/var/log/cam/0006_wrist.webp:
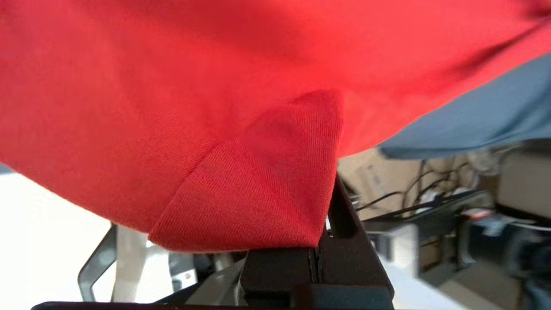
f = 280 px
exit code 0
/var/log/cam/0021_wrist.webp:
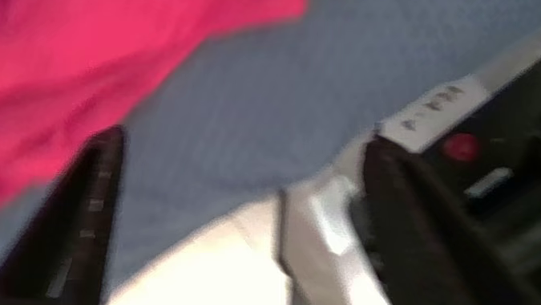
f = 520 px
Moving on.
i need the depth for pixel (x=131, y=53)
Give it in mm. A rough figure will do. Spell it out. One hundred eighty-nine millimetres
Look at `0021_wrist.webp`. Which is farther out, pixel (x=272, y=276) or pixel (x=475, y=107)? Pixel (x=272, y=276)
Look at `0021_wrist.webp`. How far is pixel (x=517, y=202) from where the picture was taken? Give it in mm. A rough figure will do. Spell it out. Six hundred millimetres
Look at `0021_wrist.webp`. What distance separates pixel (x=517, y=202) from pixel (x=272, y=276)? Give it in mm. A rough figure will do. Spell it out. Three hundred ninety-three millimetres
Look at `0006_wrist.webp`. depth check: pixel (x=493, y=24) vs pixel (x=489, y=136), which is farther Pixel (x=489, y=136)
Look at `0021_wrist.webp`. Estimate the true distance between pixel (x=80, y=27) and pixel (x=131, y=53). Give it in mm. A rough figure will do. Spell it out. Twenty millimetres
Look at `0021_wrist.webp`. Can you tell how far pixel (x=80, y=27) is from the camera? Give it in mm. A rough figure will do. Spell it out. One hundred eighty millimetres
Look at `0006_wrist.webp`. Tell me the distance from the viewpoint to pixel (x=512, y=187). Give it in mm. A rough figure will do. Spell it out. One thousand one hundred seventy-two millimetres
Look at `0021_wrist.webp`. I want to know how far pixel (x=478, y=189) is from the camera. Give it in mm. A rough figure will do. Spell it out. Five hundred sixty-two millimetres
